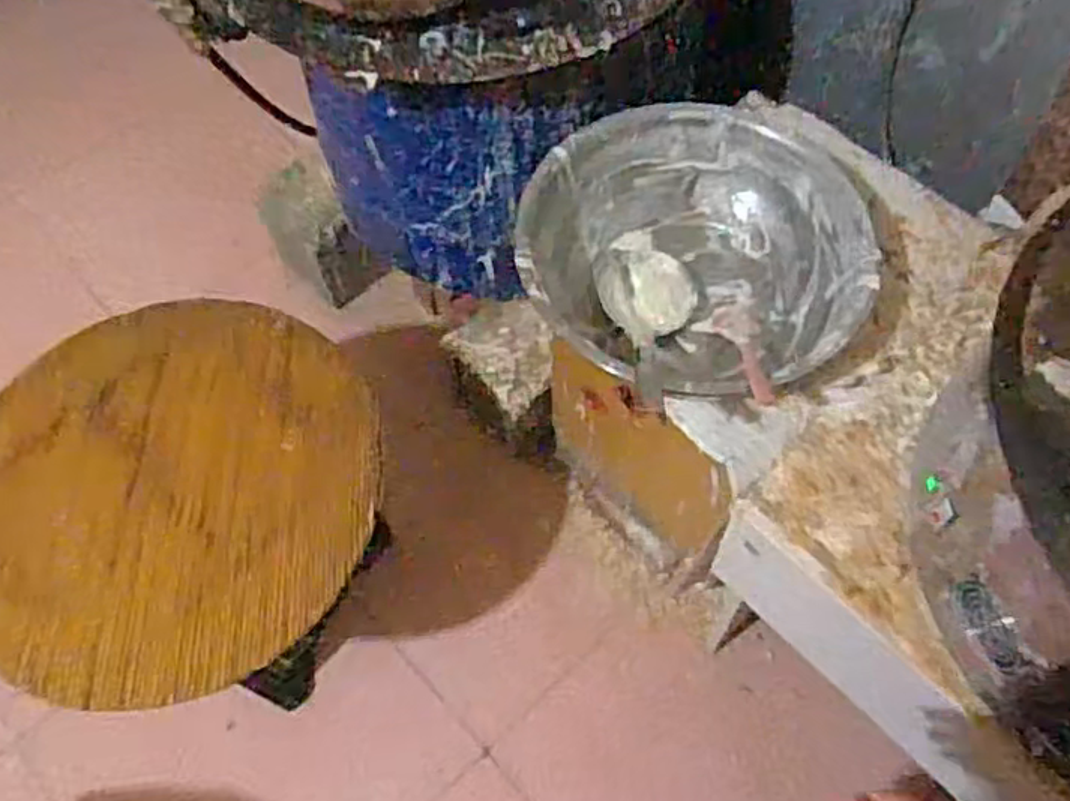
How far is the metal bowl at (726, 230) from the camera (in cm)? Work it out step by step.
Opposite edges: (513, 254), (885, 256)
Real span ≈ 41.6 cm
Apparent span = √((885 - 513)² + (256 - 254)²) = 372 px
Focal length ≈ 910 px
Depth = focal length × real span / apparent span = 910 × 41.6 / 372 = 101.8 cm
